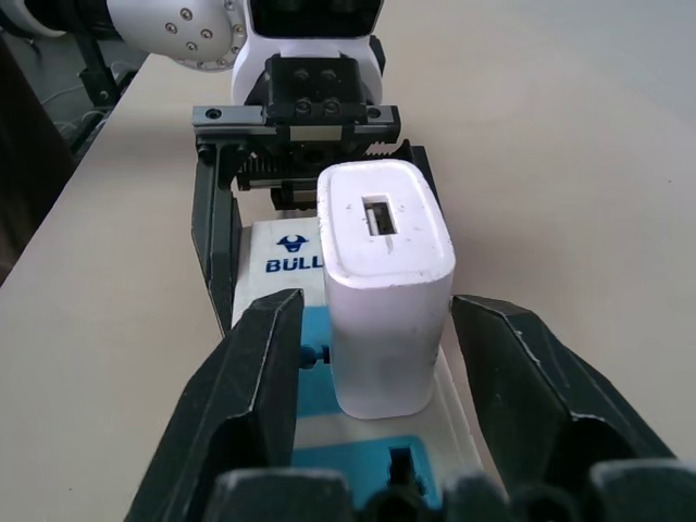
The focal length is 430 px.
Operator: From the image, estimate how long the white charger really is. [inches] Return JSON.
Robot: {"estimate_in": 2.5}
Operator: Ignore everything else; how wide is the white charger? [inches] Return JSON.
Robot: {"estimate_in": 1.0}
Operator: Estimate how far from the lens the white charger is. [inches] Return JSON.
Robot: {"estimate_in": 3.2}
